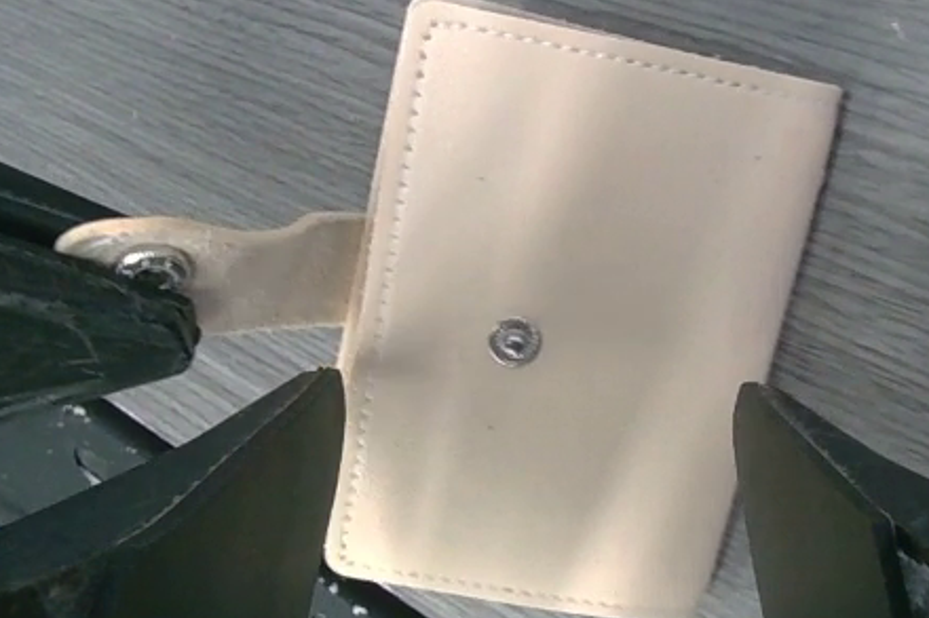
side-to-side offset of the bare metal snap from fingertips
A rough figure will do.
4 mm to the left

How far is the card holder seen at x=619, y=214 laterally from where the fingertips are? A rough figure will do.
15 mm to the right

40 mm forward along the gripper axis — would that still leave it short of the card holder?
no

